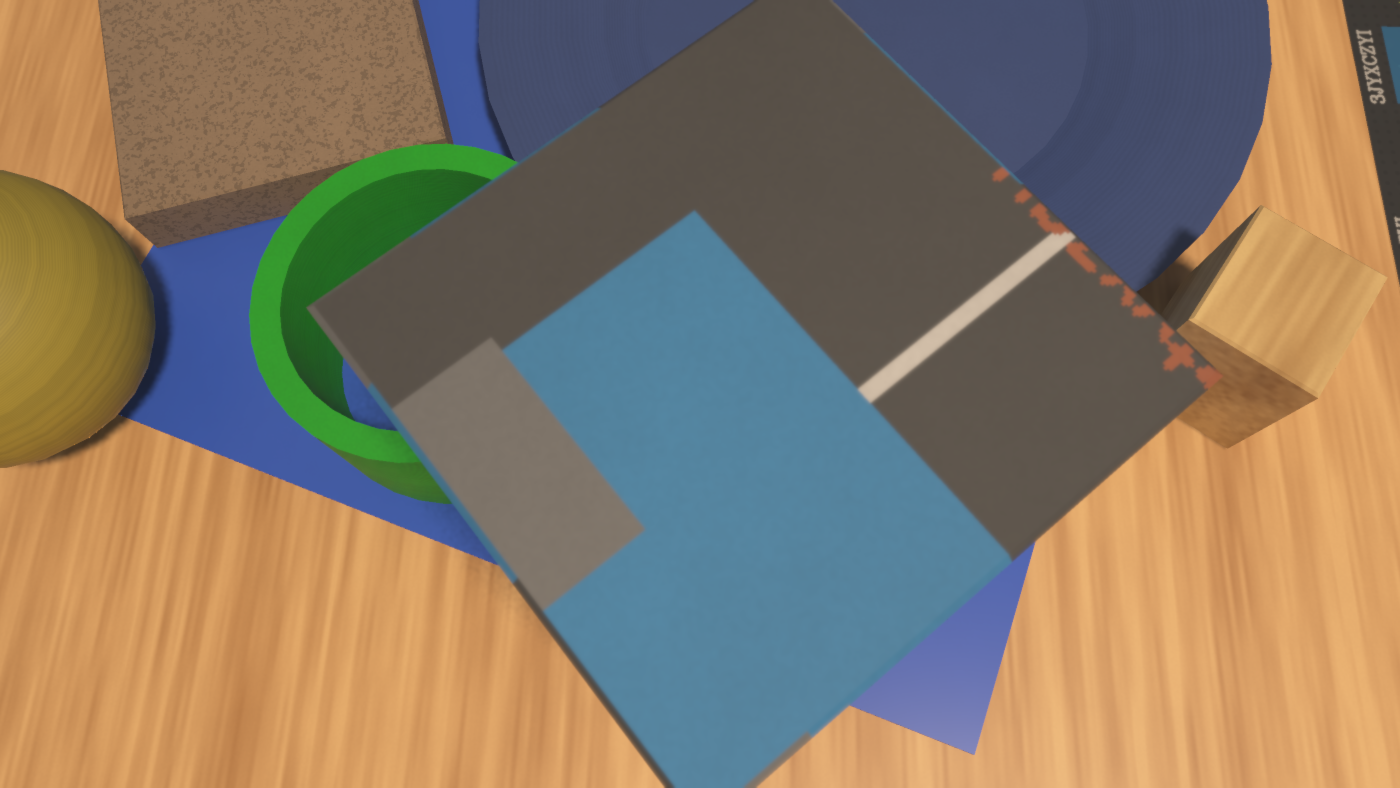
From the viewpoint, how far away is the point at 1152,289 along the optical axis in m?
0.322

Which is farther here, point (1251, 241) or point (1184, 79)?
point (1184, 79)

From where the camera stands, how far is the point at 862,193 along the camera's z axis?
0.111m

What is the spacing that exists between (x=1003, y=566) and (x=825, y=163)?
0.047m

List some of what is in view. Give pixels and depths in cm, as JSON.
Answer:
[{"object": "block", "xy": [1268, 322], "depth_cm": 26.5}]

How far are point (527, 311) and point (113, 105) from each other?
0.930ft

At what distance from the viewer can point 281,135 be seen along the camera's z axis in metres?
0.317

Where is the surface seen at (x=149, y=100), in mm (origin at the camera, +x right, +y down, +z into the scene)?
(-174, -93, 322)

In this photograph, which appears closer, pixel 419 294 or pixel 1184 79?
pixel 419 294

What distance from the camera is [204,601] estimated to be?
29.4 cm

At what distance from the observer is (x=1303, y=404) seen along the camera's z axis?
0.265 metres

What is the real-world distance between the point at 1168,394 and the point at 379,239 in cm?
25.2

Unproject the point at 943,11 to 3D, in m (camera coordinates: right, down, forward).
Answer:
(0.084, -0.132, 0.350)

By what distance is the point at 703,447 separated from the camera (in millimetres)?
102

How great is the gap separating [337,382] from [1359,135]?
1.120ft

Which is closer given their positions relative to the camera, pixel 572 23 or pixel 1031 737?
pixel 1031 737

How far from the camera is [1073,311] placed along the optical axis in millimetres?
107

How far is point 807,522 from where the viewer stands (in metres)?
0.100
